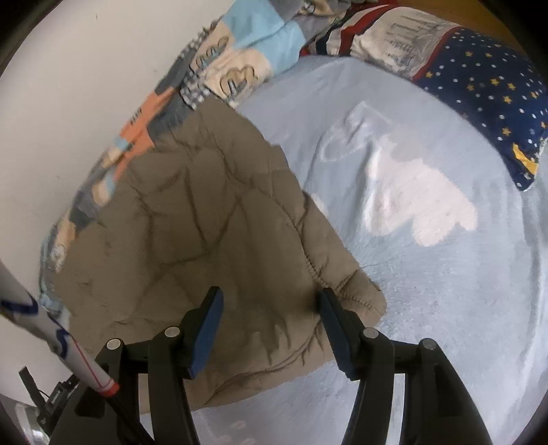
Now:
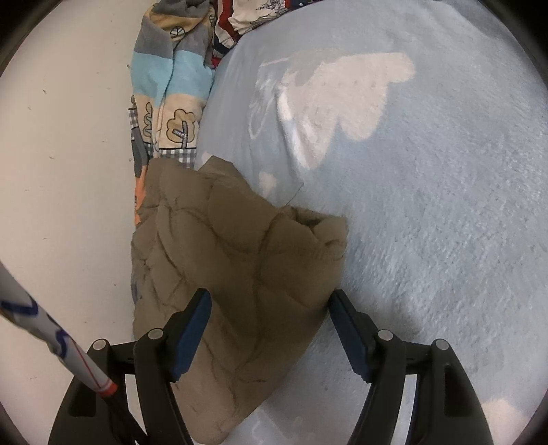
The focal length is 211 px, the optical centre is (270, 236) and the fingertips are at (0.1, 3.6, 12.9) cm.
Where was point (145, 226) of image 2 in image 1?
[164, 159]
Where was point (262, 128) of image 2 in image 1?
[339, 160]
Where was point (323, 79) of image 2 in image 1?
[416, 174]
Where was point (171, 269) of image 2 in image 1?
[194, 235]
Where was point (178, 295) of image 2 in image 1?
[193, 269]
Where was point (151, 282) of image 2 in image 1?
[148, 229]
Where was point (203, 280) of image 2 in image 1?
[249, 275]
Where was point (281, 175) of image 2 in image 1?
[337, 214]
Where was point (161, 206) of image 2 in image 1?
[207, 154]
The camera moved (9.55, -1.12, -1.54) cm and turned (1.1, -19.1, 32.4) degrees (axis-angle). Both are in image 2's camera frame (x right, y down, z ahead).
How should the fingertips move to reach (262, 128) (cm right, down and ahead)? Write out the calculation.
In image 1: (339, 160)
Lens distortion: small
Without the rotation = (339, 160) rotated by (-1.1, 19.1, -32.4) degrees = (362, 105)
Disparity in x = 362 - 262 = 100 px
Pixels from centre = 362 - 270 = 92 px
Depth = (focal length * move right - pixels from centre * move ahead) / disparity = (211 * 9.55 - 92 * (-1.54)) / 100 = (2015.05 - (-141.68)) / 100 = 2156.73 / 100 = 21.6 cm
Right of the camera ≈ -1.0 cm
Down from the camera ≈ -12.2 cm
From the fingertips = (right, down, depth) - fingertips = (-1.0, -12.2, 21.6) - (0.1, 3.6, 12.9) = (-1.1, -15.8, 8.7) cm
Would closing now pinch that exact spot? no
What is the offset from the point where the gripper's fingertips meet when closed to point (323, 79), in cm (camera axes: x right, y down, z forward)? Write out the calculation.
In image 1: (416, 174)
Lens distortion: too large to triangulate
Estimated depth ≈ 14.1 cm
Right of the camera ≈ 4.6 cm
Down from the camera ≈ -13.5 cm
From the fingertips = (right, down, depth) - fingertips = (4.6, -13.5, 14.1) - (0.1, 3.6, 12.9) = (4.5, -17.1, 1.2) cm
Would closing now pinch that exact spot? no
